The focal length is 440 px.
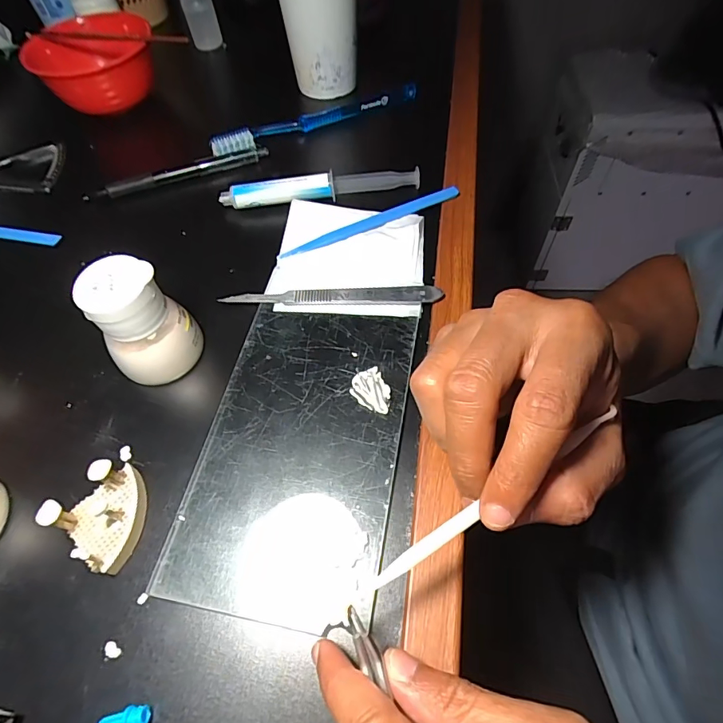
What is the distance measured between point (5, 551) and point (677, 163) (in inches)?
45.21

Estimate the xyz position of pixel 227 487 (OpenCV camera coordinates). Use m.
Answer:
(-0.068, 0.064, 0.226)

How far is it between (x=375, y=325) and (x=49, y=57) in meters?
0.372

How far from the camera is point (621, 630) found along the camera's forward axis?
346mm

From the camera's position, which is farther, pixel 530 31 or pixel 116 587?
pixel 530 31

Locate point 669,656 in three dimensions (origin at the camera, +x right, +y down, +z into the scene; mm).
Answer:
(216, 206, 311)

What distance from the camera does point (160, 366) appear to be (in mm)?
253

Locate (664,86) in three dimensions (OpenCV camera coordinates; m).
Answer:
(0.546, -0.496, 0.801)

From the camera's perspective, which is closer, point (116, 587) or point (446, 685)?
point (446, 685)

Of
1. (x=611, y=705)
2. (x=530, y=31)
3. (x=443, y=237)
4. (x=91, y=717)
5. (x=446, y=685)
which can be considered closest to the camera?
(x=446, y=685)

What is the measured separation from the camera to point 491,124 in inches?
41.37

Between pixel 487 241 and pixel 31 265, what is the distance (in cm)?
134.0

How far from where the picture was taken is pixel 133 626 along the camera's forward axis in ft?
0.648

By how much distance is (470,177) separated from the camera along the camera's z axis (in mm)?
337

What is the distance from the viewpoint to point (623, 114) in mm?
819

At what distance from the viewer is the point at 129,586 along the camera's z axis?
206 mm

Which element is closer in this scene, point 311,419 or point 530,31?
point 311,419

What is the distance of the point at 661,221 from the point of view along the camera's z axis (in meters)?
1.025

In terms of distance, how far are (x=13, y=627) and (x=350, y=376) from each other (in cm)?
19.5

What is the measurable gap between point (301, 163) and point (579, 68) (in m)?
0.865

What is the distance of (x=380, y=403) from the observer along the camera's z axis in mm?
243

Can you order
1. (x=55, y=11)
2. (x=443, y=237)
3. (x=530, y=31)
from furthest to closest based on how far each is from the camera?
(x=530, y=31) > (x=55, y=11) > (x=443, y=237)

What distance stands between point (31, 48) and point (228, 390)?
346mm
